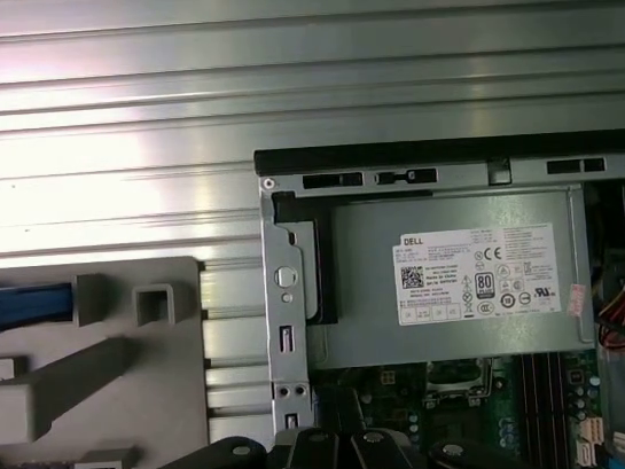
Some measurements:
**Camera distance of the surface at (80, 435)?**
354 mm

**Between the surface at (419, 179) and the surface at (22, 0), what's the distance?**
378 mm

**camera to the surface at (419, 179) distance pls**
206 mm

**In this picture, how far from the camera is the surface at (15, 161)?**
367 mm

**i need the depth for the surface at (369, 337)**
212 mm

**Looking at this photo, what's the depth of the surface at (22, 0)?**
373 mm

